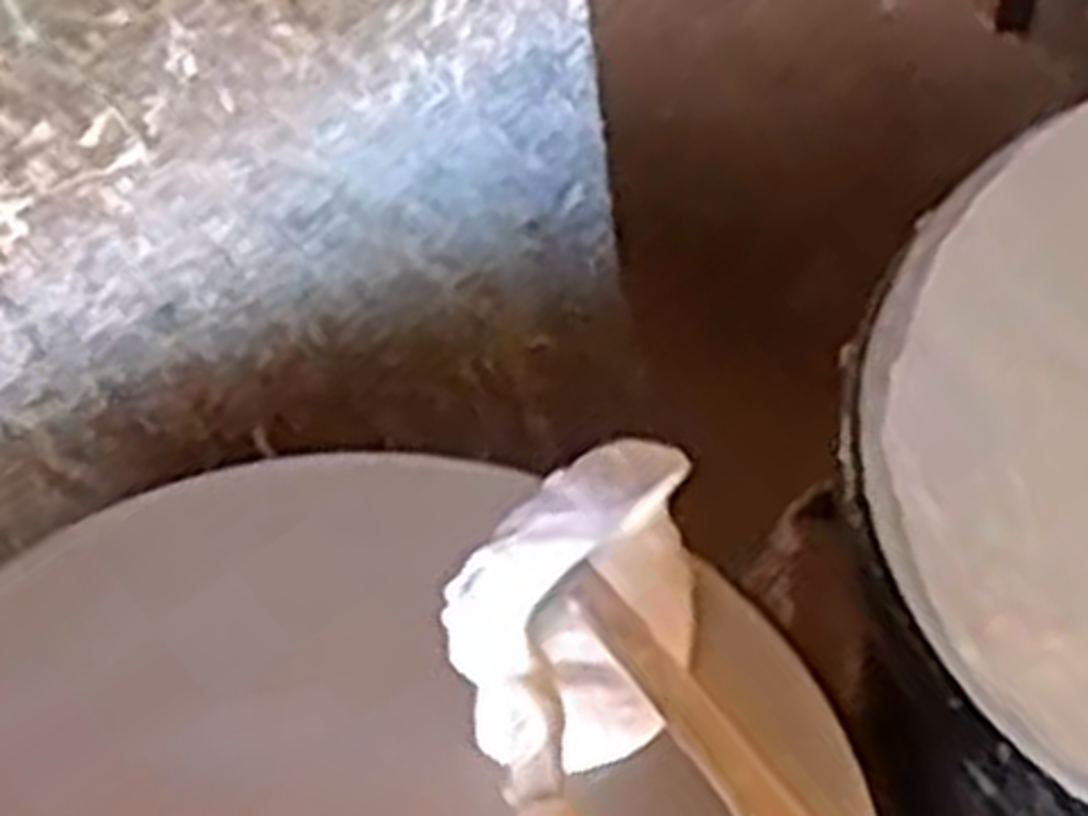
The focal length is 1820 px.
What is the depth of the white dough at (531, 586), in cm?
58.0
